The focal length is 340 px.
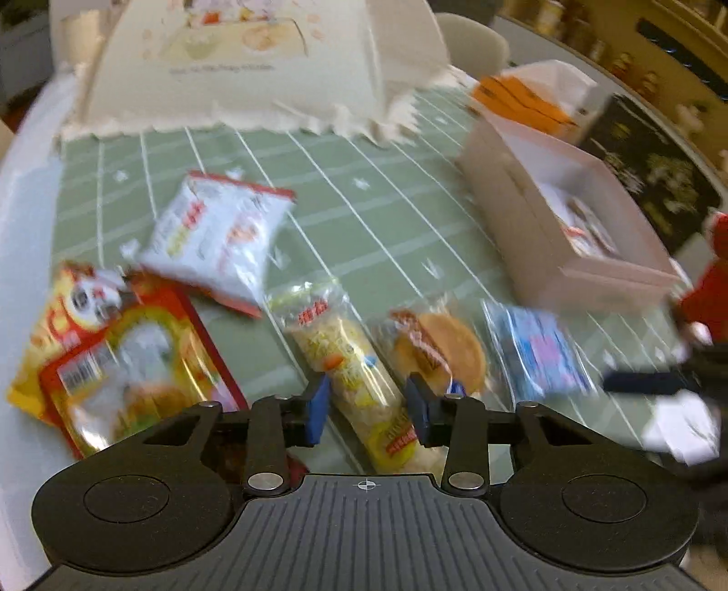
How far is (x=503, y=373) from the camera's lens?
8.18 inches

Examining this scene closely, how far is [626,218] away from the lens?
308mm

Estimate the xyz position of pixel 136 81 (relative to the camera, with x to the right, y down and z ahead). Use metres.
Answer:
(-0.255, -0.244, 0.254)

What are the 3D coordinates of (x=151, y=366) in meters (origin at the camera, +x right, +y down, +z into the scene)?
(-0.101, 0.031, 0.136)

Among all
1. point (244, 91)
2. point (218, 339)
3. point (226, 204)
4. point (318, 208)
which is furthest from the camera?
point (244, 91)

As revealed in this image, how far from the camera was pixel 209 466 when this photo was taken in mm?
67

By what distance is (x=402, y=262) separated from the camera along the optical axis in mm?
242

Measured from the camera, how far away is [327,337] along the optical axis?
162 millimetres

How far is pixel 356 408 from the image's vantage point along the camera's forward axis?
0.475ft

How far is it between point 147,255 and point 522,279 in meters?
0.261

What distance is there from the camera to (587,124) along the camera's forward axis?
0.403 meters

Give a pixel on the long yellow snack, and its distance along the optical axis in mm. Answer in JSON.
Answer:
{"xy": [351, 364], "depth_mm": 151}

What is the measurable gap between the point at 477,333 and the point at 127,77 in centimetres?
44.0

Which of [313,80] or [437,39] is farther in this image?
[437,39]

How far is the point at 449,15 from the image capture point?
842 mm

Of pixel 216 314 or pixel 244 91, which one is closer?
pixel 216 314

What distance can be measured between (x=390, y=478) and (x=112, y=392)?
0.458 feet

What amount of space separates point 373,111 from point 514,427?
34.6 cm
